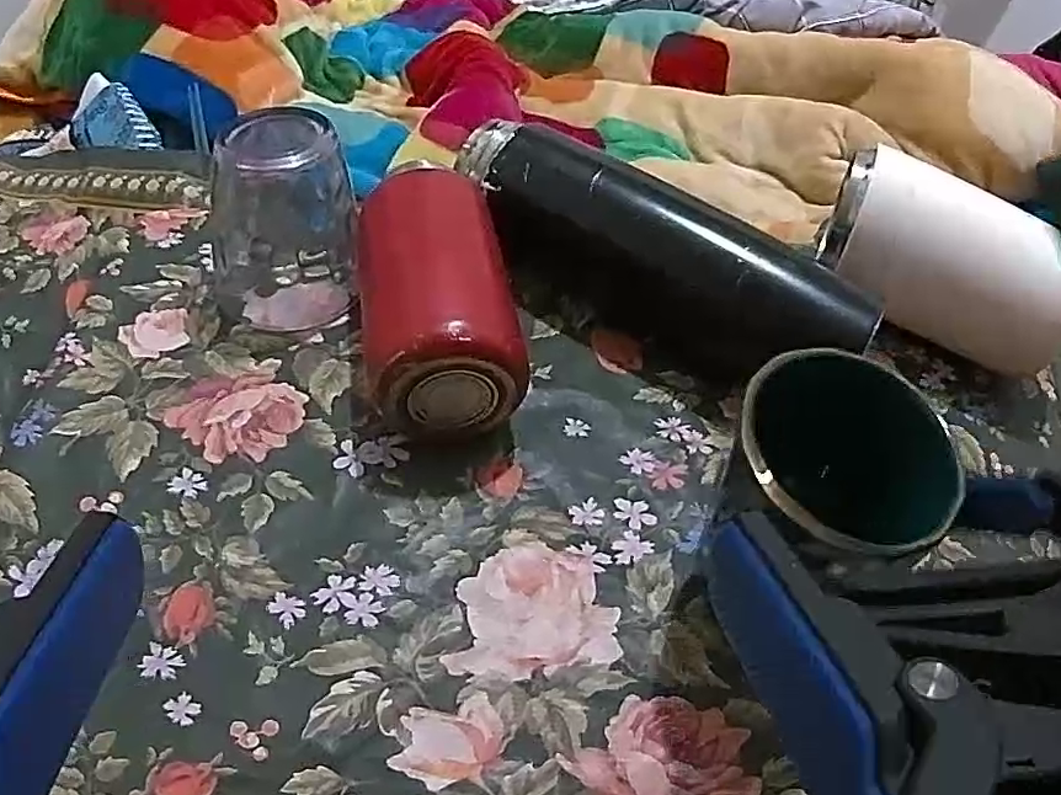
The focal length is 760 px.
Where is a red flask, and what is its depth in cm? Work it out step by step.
Position in the image: (441, 325)
Endpoints: (362, 314), (510, 290)
Apparent size = sqrt((510 - 362)**2 + (314 - 290)**2) = 150 px
Physical size ~ 5.7 cm
Depth = focal length * physical size / apparent size = 760 * 5.7 / 150 = 28.9 cm
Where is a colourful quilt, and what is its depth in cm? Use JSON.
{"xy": [229, 3], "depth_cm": 71.4}
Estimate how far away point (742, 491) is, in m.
0.19
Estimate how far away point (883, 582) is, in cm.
12.6
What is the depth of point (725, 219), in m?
0.31
